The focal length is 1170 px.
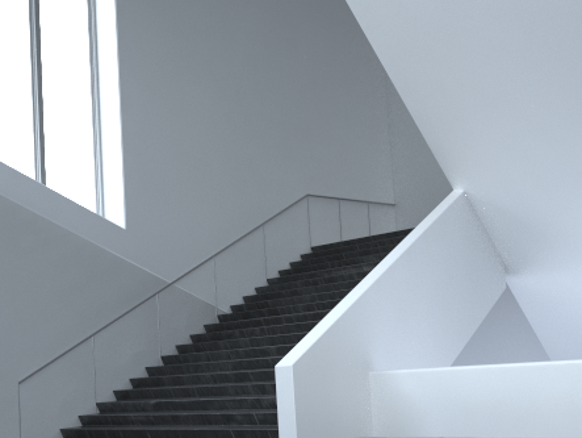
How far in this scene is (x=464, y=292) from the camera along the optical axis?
690 inches

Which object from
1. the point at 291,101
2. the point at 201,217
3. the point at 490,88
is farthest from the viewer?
the point at 291,101

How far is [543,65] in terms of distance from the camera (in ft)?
45.3

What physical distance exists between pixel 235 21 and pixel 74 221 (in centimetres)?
604

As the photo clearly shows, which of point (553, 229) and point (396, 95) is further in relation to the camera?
point (396, 95)

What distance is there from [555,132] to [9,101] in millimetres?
9254

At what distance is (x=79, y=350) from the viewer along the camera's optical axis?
63.3ft

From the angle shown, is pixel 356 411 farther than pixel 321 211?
No

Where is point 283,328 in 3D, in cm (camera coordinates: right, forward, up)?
(-11, 1903, -176)

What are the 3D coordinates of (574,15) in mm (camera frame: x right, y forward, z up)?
(3136, 12632, 2263)

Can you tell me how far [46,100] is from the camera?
20.2 meters

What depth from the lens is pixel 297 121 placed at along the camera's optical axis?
80.8 feet

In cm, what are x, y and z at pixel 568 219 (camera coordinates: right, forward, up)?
(402, 1661, 0)

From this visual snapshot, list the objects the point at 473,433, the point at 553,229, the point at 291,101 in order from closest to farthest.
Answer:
the point at 473,433 → the point at 553,229 → the point at 291,101

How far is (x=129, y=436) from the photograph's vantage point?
17091mm

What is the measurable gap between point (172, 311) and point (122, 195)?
88.7 inches

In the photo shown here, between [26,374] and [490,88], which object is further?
[26,374]

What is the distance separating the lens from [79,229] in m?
19.6

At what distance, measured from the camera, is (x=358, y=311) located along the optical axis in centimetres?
1434

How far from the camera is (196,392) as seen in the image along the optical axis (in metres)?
17.7

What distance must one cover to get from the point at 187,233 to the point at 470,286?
6.02m

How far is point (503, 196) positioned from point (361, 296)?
3887 mm

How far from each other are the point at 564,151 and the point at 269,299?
820cm
